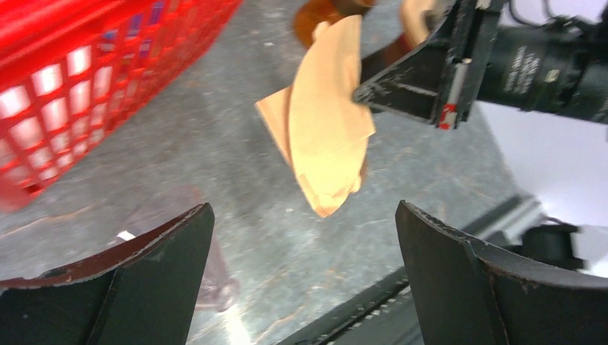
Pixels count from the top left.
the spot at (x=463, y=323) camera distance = 8.5 centimeters
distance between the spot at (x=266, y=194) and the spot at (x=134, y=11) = 25.9 centimeters
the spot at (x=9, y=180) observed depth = 18.5 centimeters
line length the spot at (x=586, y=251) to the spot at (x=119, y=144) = 54.4 centimeters
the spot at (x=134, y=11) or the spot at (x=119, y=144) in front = the spot at (x=134, y=11)
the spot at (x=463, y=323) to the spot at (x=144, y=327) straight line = 8.6 centimeters
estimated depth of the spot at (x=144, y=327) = 8.6 centimeters
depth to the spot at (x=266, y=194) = 37.0 centimeters
